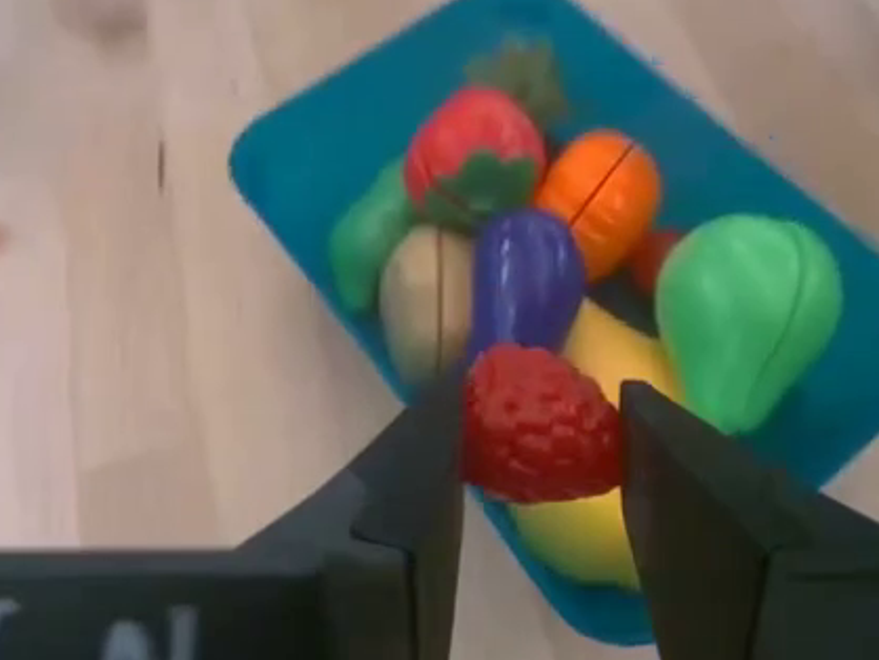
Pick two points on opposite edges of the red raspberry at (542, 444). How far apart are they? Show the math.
True size: about 2.3 cm
Opposite edges: (542, 349), (542, 501)
Apparent size = 501 - 349 = 152 px
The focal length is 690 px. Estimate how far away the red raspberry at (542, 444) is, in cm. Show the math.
Distance from the camera = focal length * true size / apparent size = 690 * 2.3 / 152 = 10.4 cm
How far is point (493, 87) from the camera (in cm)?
24.5
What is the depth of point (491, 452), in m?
0.100
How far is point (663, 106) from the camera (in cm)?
22.2
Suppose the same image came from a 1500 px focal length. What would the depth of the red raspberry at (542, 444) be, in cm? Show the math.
Distance from the camera = focal length * true size / apparent size = 1500 * 2.3 / 152 = 22.7 cm
